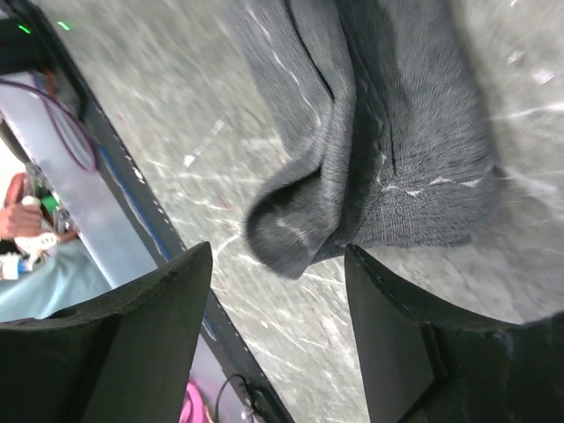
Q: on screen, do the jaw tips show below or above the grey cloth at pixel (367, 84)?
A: Below
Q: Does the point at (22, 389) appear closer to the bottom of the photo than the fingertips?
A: Yep
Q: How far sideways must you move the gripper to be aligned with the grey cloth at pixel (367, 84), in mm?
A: Right: 40 mm
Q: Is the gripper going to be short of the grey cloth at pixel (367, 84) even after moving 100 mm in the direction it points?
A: Nope
